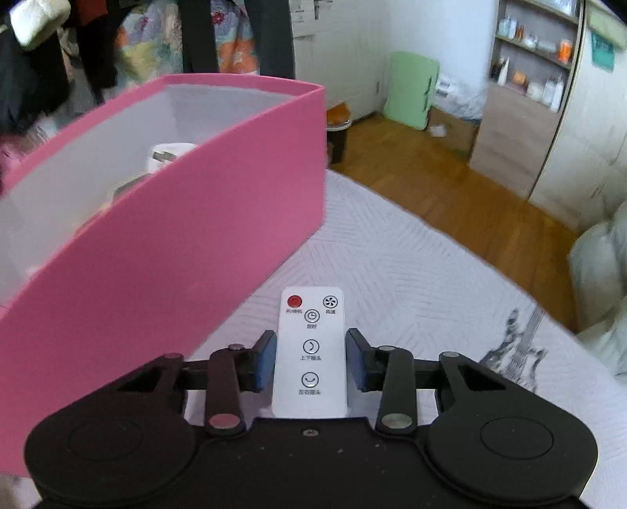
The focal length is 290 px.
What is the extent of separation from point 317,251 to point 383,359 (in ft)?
0.42

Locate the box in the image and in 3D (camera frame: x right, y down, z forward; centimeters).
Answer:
(188, 242), at (-5.5, -1.4, 12.7)

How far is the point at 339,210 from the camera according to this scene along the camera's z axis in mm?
242

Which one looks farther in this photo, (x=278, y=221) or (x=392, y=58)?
(x=392, y=58)

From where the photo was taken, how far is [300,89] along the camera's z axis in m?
0.16

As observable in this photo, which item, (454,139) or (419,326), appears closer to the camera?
(419,326)

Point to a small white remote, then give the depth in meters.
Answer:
[311,348], 0.142 meters

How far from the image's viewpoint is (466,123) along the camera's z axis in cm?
150.4

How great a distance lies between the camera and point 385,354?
0.321 ft

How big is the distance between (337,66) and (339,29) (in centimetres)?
25.9

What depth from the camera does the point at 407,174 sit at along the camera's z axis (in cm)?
153.9

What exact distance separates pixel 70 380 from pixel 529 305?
0.29 meters

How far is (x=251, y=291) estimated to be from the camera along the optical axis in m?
0.19

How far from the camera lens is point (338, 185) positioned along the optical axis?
0.853ft

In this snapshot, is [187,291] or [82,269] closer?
[82,269]

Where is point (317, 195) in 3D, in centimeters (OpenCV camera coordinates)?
(0.6, -5.3, 19.7)

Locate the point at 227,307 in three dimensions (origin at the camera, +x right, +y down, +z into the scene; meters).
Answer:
(-0.050, 0.021, 0.176)

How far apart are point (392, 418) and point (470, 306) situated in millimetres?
161

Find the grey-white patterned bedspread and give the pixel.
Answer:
[423, 274]

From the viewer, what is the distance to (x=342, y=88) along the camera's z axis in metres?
1.65
